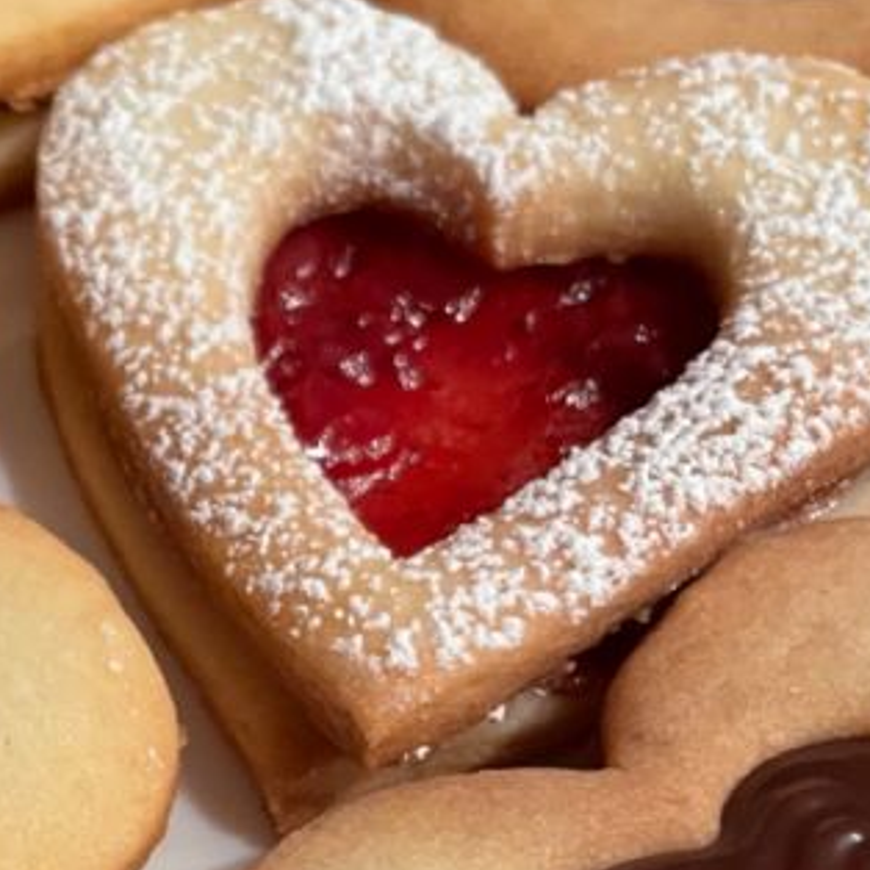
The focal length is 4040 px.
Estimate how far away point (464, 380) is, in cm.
27.5
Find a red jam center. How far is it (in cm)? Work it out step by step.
Pixel: (461, 361)
Edge pixels: (267, 372), (716, 333)
Apparent size = √((716 - 267)² + (372 - 333)²) = 451 px
Real size ≈ 3.1 cm
Depth = focal length · real size / apparent size = 4040 · 3.1 / 451 = 27.8 cm
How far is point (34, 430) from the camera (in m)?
0.290
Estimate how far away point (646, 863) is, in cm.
24.6
